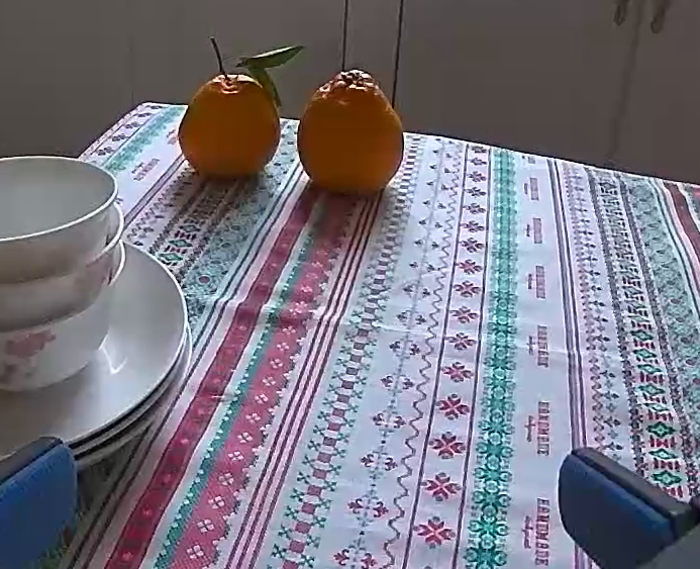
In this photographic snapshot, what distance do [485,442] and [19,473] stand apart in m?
0.290

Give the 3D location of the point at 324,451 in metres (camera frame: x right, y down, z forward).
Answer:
(-0.012, 0.080, 0.356)

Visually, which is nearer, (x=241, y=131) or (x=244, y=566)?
(x=244, y=566)

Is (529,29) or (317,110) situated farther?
(529,29)

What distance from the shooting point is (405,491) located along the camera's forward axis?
0.340 metres

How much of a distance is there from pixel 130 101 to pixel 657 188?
93.5 cm

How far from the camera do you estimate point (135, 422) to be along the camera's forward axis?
0.314m

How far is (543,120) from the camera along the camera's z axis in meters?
1.184

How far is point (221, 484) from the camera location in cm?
33.3

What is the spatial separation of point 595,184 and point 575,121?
59.9 cm

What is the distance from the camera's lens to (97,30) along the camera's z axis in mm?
1182

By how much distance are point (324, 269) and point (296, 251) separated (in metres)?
0.028

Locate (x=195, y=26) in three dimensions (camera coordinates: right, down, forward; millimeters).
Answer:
(-251, -422, 1167)

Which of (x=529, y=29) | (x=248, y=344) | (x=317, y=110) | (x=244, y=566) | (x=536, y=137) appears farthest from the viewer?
(x=536, y=137)

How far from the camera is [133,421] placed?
31.1 cm

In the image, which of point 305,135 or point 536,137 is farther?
point 536,137

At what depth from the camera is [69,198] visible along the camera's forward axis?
0.343m

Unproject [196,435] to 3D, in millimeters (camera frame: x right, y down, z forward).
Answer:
(-74, 74, 357)

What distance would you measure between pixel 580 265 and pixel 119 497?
0.347 metres

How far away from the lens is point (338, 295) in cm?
46.5

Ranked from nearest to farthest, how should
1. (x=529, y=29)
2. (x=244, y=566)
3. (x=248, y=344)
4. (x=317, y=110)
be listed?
(x=244, y=566) → (x=248, y=344) → (x=317, y=110) → (x=529, y=29)

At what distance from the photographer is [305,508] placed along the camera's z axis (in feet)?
1.068

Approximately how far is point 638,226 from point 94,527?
0.458 m
